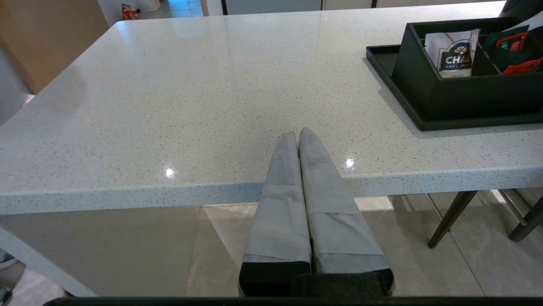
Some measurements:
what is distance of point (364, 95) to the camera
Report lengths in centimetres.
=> Approximately 44.2 cm.
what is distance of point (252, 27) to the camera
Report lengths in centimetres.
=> Approximately 67.8 cm.
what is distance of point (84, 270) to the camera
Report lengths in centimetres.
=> Approximately 49.8 cm.
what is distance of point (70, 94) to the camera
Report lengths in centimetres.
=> Approximately 47.1 cm.
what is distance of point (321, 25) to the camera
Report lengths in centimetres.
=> Approximately 67.1 cm.
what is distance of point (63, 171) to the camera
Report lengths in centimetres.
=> Approximately 34.2 cm.
